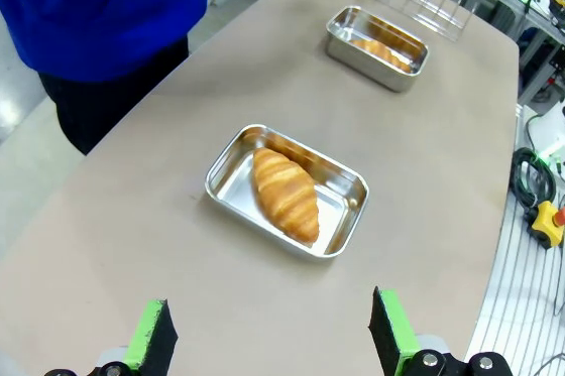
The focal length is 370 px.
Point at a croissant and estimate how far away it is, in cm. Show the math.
Pixel: (286, 192)
Edge pixels: (258, 201), (314, 190)
Size in the image = sqrt((314 - 258)^2 + (201 - 190)^2) = 57 px
Actual size ≈ 7.1 cm
Depth = focal length * actual size / size in the image = 370 * 7.1 / 57 = 46.1 cm
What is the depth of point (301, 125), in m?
0.552
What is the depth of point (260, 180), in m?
0.465
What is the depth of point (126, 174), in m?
0.480
